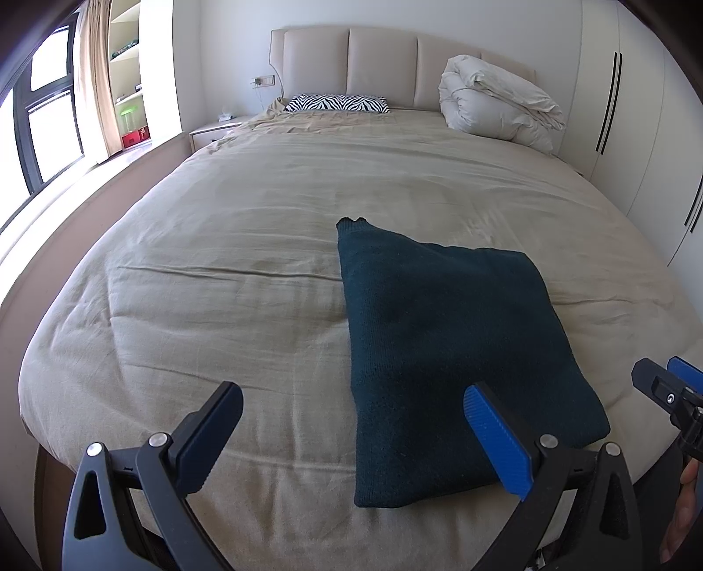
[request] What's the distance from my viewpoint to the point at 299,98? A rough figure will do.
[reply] Maybe 121cm.
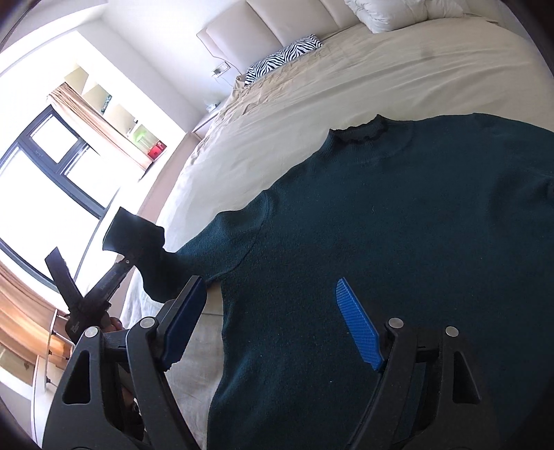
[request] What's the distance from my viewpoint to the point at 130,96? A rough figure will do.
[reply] Maybe 137cm.
